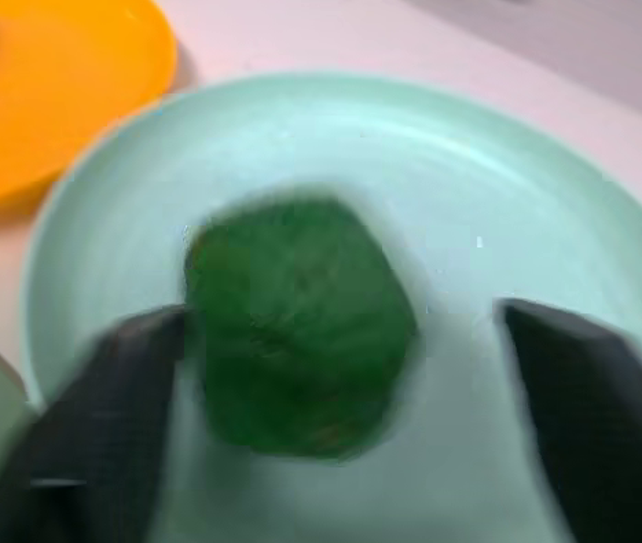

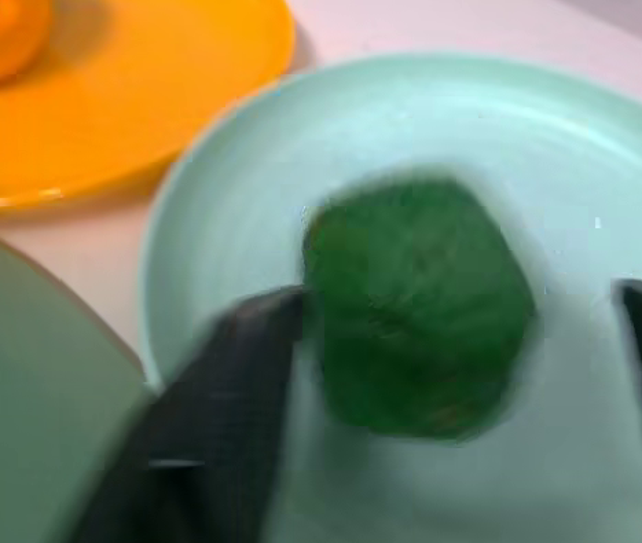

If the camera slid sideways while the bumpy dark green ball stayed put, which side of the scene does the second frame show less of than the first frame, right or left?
right
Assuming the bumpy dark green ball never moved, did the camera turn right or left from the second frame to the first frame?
right
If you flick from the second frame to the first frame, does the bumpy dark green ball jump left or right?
left
